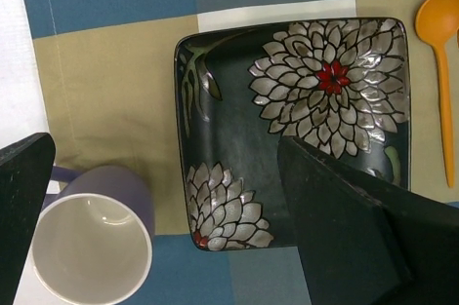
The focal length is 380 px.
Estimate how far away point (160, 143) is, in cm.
33.9
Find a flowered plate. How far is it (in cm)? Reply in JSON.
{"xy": [325, 82], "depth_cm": 32.6}
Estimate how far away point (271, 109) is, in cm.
33.1
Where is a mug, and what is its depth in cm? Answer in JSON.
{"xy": [96, 228], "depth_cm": 33.6}
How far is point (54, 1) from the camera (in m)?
0.324
